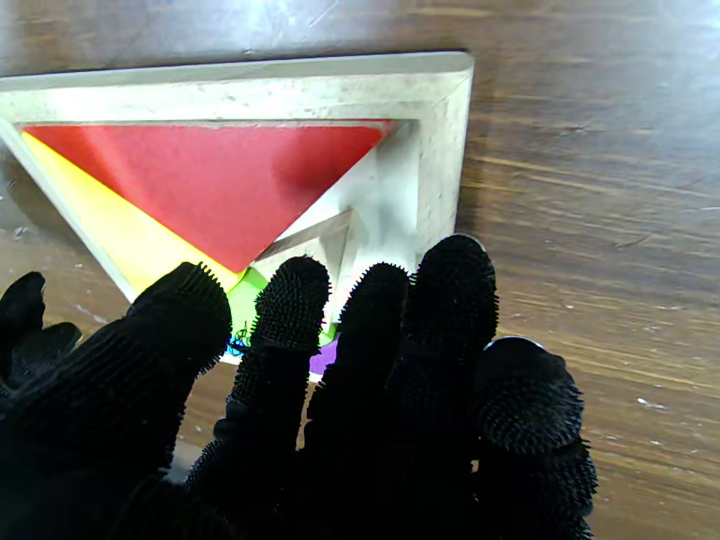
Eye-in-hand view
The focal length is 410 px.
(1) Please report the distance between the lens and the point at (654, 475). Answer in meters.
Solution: Close to 0.218 m.
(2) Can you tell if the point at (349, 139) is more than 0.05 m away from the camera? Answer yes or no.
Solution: Yes.
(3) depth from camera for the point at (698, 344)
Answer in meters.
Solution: 0.146 m, roughly.
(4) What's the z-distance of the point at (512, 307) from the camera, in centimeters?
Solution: 15.4 cm, roughly.
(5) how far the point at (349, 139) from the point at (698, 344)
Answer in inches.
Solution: Best guess: 5.2 in.
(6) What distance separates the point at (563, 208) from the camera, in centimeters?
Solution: 12.0 cm or so.
